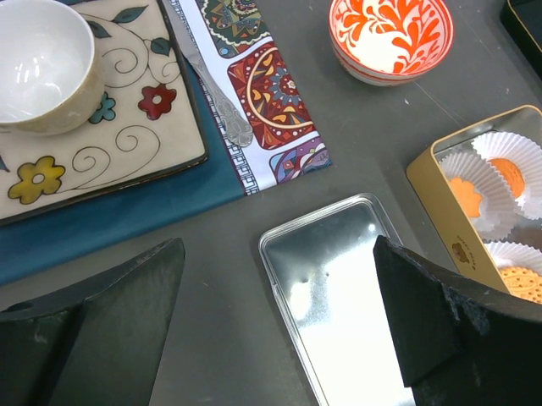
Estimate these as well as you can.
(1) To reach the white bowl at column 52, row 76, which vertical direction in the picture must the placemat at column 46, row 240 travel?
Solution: up
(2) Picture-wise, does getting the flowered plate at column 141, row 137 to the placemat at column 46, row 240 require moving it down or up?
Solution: down
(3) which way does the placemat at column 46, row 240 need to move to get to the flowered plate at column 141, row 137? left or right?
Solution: right
